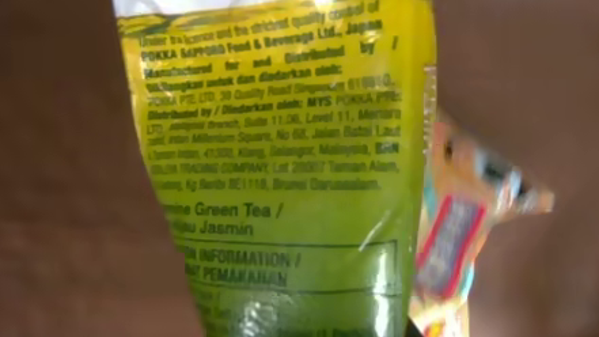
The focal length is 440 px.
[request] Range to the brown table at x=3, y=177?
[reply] 0.362 metres.
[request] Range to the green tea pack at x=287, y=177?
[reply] 0.063 metres.
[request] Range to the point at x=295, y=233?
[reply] 0.062 metres.
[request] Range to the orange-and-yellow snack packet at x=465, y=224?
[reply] 0.352 metres.
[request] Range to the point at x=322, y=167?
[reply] 0.062 metres.
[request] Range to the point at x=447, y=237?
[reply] 0.354 metres.
